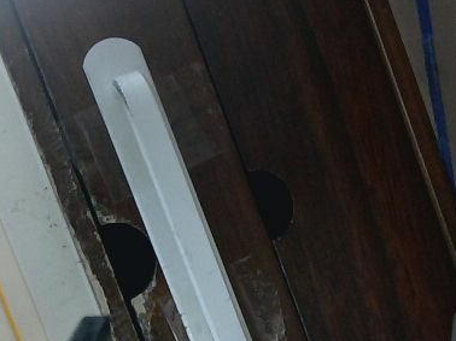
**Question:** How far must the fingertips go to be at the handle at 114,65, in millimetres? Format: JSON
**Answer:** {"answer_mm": 164}

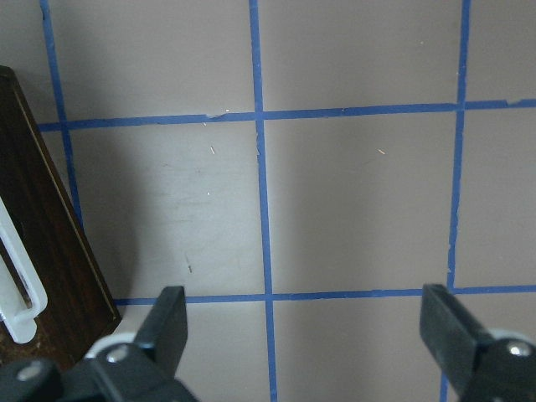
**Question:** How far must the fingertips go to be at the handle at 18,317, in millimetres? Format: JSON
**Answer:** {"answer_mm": 307}

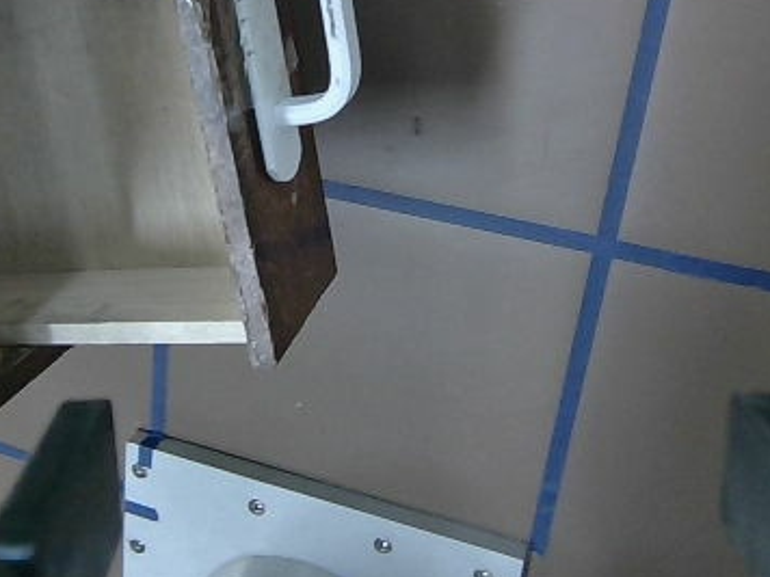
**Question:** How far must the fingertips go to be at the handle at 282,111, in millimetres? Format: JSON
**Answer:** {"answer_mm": 190}

